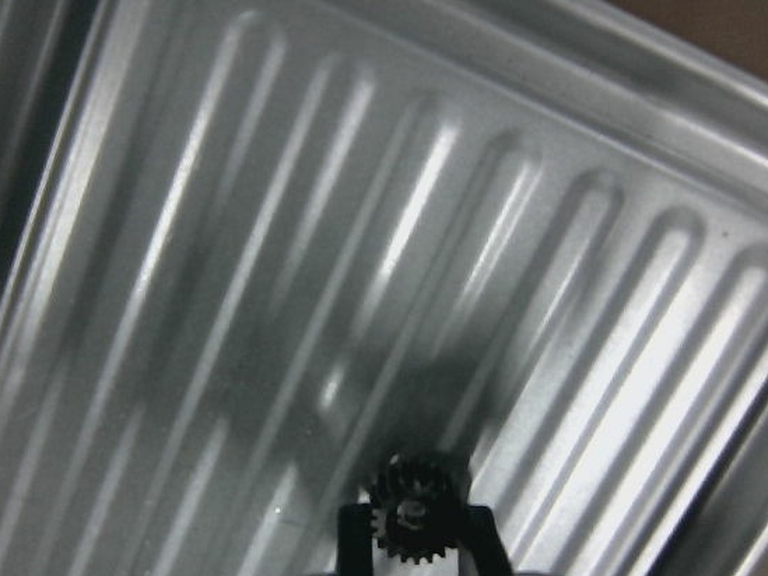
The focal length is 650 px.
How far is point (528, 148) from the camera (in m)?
0.14
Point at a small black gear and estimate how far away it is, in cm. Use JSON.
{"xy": [414, 501], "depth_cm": 14.4}
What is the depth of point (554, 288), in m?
0.14
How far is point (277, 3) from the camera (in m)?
0.13
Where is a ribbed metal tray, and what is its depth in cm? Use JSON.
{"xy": [333, 225], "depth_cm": 14.3}
